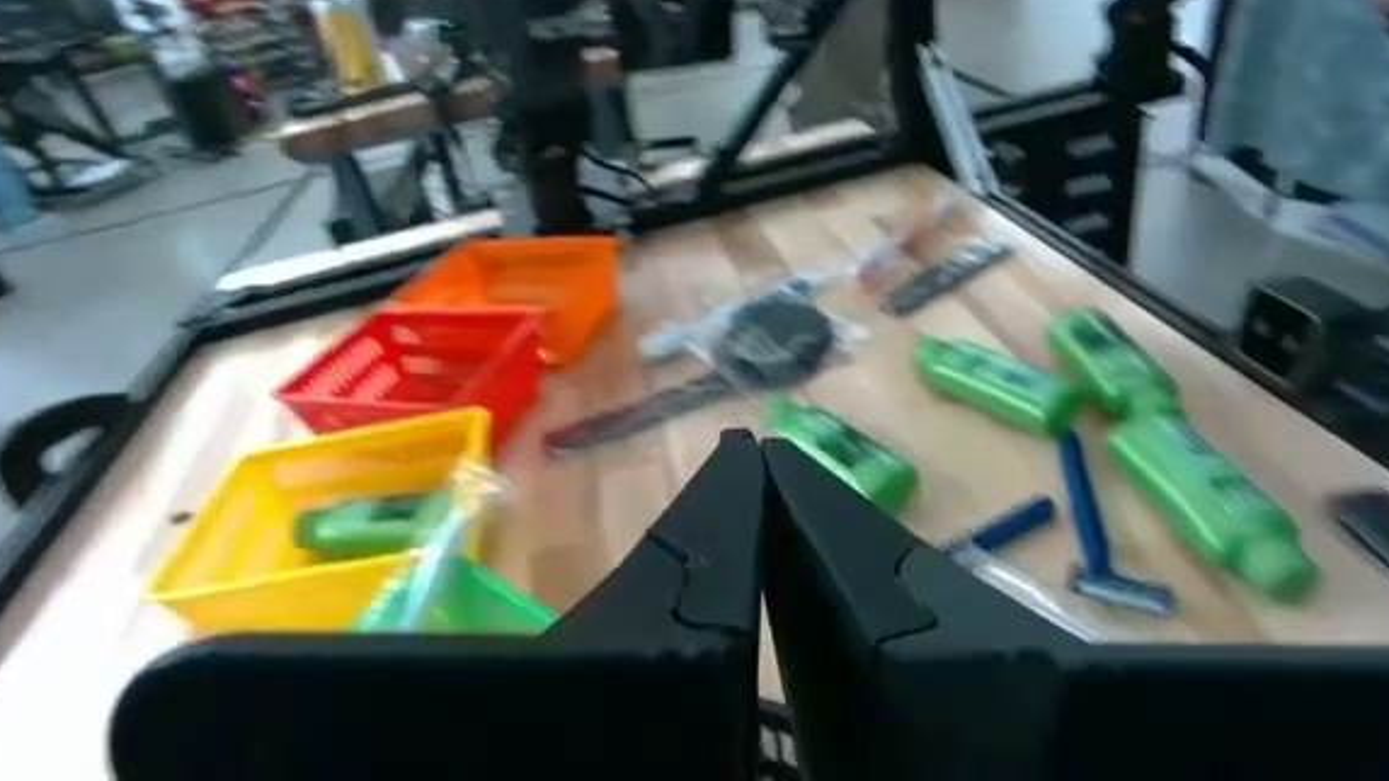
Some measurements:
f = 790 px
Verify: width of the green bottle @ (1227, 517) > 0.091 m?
No.

